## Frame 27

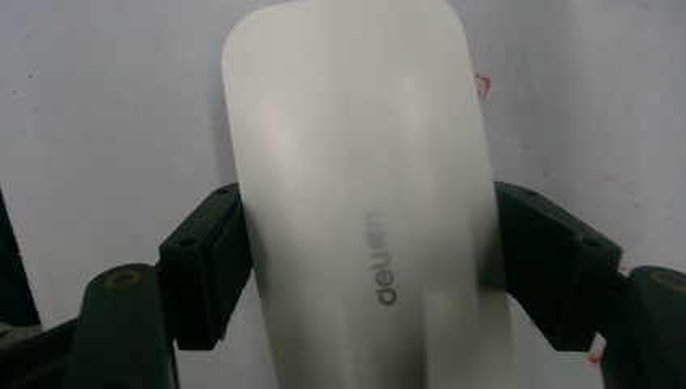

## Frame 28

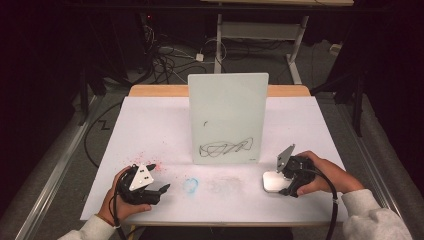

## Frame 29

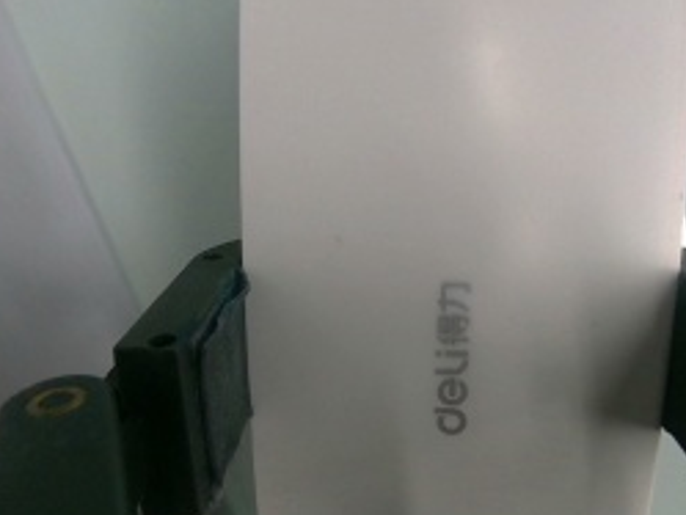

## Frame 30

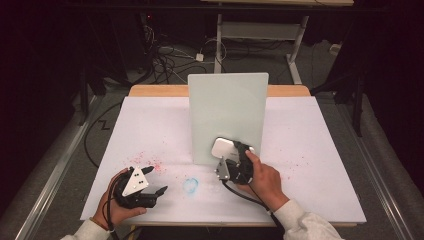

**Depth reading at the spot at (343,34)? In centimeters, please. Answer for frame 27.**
8.2 cm

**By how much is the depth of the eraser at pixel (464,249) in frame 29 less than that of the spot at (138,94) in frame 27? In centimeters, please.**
2.8 cm

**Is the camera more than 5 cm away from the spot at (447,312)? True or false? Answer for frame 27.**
true

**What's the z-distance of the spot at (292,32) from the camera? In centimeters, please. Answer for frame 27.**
8.2 cm

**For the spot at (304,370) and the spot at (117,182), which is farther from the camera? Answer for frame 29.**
the spot at (117,182)

